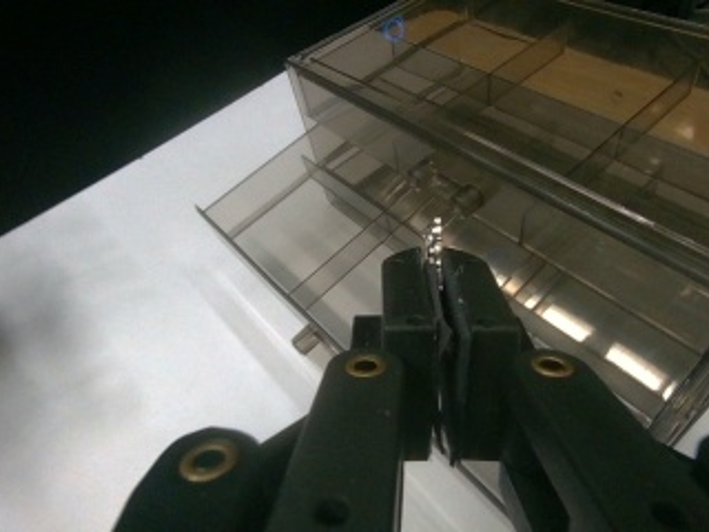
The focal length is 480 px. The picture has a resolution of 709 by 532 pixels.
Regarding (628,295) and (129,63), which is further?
(129,63)

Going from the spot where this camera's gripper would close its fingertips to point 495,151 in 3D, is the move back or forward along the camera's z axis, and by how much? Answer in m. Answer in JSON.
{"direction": "forward", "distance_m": 0.068}

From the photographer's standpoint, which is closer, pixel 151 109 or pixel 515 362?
pixel 515 362

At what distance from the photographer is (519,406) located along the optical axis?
0.068m

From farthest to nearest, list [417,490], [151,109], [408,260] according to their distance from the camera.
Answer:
[151,109]
[417,490]
[408,260]

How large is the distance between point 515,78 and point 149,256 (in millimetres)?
259

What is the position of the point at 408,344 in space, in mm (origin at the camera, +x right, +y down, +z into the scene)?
(9, 13, 79)

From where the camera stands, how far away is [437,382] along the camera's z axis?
8.2 centimetres

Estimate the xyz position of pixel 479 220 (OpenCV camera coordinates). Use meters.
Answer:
(0.053, -0.019, 0.200)

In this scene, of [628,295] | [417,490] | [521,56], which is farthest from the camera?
[521,56]

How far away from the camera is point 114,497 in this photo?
0.237 metres

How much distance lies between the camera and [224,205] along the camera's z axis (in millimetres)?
264

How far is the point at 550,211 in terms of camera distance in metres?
0.164

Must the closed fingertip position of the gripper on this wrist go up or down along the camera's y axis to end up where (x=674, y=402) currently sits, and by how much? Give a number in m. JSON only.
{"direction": "down", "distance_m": 0.040}

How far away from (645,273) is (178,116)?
1.919ft

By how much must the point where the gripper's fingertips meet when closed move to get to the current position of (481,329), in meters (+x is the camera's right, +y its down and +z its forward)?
(0.005, 0.003, -0.037)

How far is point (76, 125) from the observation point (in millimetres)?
512

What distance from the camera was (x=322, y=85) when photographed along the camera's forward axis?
0.781ft

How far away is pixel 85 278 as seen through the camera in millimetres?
337

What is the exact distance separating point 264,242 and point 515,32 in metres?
0.203

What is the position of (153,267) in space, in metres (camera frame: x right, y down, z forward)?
(-0.134, 0.001, 0.331)

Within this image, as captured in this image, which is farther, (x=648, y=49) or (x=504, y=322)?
(x=648, y=49)

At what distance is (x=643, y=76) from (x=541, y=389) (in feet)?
0.773

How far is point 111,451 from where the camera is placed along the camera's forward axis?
25.2 centimetres

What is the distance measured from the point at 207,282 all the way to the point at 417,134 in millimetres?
176

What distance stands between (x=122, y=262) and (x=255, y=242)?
0.095 meters

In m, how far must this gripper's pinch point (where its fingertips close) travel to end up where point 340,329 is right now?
0.161
